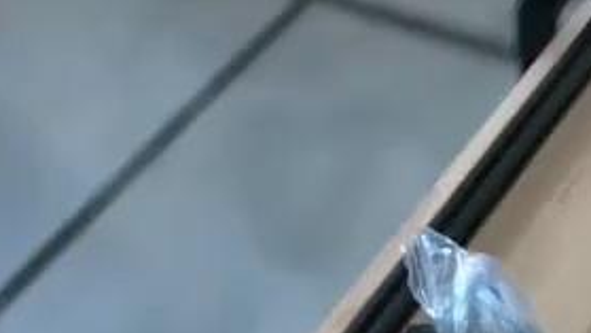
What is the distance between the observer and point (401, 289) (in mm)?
390

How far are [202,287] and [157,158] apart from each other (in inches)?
20.68

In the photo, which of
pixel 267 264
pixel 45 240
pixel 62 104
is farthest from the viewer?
pixel 62 104

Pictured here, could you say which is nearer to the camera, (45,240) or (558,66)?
(558,66)

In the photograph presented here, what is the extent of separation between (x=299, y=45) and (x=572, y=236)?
72.50 inches

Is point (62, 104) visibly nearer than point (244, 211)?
No

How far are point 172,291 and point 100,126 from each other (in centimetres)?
77.1

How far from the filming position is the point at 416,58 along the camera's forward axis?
195.5 centimetres

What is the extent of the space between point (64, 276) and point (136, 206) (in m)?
0.267

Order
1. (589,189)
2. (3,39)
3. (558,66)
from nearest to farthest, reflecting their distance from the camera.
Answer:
(589,189)
(558,66)
(3,39)

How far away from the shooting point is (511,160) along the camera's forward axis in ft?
1.392

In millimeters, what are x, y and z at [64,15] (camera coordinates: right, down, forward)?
(-866, -560, 2795)

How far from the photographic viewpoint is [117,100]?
2332 mm

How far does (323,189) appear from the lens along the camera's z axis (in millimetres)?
1761

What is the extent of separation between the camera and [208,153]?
200.3cm

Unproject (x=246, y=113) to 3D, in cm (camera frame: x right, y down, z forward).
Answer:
(-13.6, -14.9, 206.3)

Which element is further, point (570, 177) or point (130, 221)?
point (130, 221)

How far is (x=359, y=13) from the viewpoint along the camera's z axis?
217.9 cm

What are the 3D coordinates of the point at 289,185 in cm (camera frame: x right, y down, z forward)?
(-1.3, 5.3, 181.1)

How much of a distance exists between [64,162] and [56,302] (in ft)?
1.738

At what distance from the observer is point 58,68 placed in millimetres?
2571

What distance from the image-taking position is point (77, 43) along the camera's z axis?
8.631ft

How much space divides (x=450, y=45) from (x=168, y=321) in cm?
106.1
